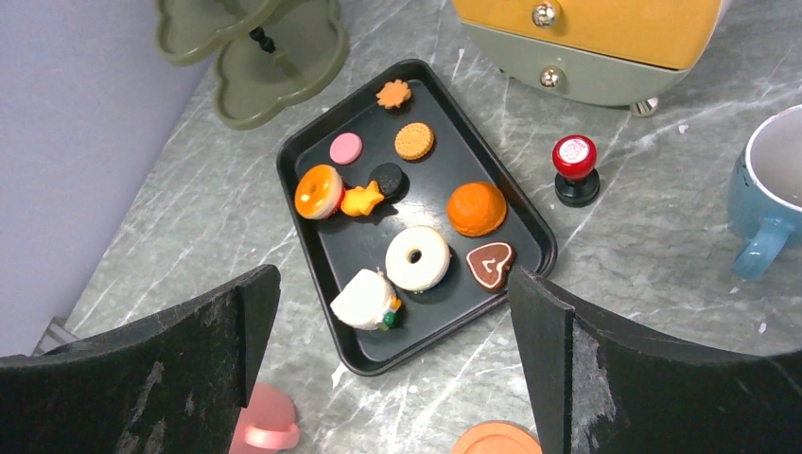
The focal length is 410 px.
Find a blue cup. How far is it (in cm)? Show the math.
Pixel: (764, 203)
Opposite edges: (765, 122), (765, 272)
Size in the image = 272 − 122 = 150 px
Real size ≈ 9.9 cm
Distance = focal length × real size / size in the image = 410 × 9.9 / 150 = 27.1 cm
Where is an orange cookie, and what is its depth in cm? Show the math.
Pixel: (416, 134)
Opposite edges: (400, 156), (428, 127)
Size in the image = √((428 − 400)² + (156 − 127)²) = 40 px
Real size ≈ 4.8 cm
Distance = focal length × real size / size in the image = 410 × 4.8 / 40 = 49.2 cm
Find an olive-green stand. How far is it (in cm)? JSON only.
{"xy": [279, 38], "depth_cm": 68.5}
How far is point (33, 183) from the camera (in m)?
0.596
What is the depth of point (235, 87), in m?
0.687
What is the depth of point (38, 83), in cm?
57.7
